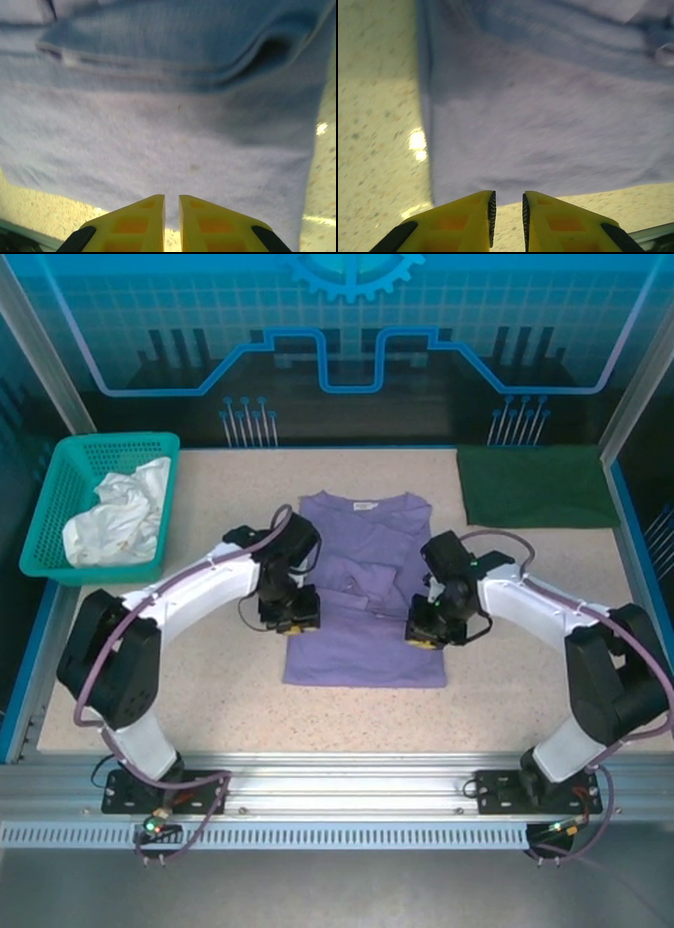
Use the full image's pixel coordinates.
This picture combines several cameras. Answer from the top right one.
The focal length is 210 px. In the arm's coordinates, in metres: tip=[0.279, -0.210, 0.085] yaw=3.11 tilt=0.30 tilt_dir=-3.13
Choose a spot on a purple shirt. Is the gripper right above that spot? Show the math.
Purple shirt: at (537, 121)
Where the gripper would land: (481, 129)
Error right in the picture ≈ 0.046 m
Error up in the picture ≈ 0.001 m
Picture right, in the arm's axes = (cos(yaw), sin(yaw)) = (cos(3.11), sin(3.11)) = (-1.000, 0.032)
Picture up, in the arm's axes = (-sin(yaw), cos(yaw)) = (-0.032, -1.000)
Move = error right · picture right + error up · picture up = 0.046 · (-1.000, 0.032) + 0.001 · (-0.032, -1.000) = (-0.046, 0.000) m
Target = tip + move = (0.279, -0.210) + (-0.046, 0.000) = (0.233, -0.210) m
Distance to move = √((-0.046)² + 0.000²) = 0.046 m
Lined up (within 0.02 m)? 0.046 ≥ 0.02, so no
